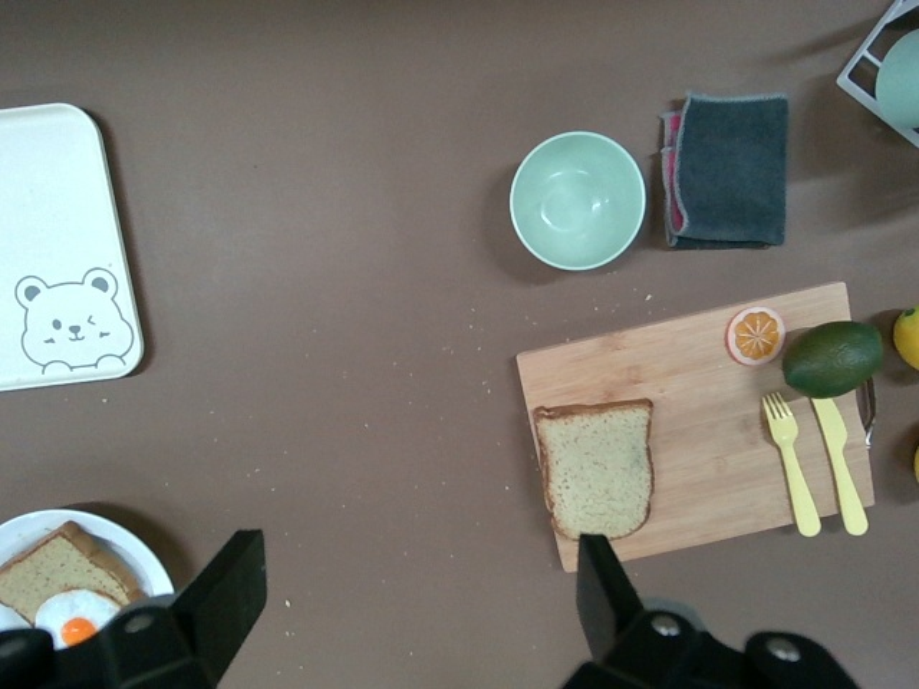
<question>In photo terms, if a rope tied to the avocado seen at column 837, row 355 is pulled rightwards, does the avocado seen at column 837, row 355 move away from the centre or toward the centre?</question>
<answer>Away from the centre</answer>
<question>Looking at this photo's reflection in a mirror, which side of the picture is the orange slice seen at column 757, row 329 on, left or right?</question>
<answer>Left</answer>
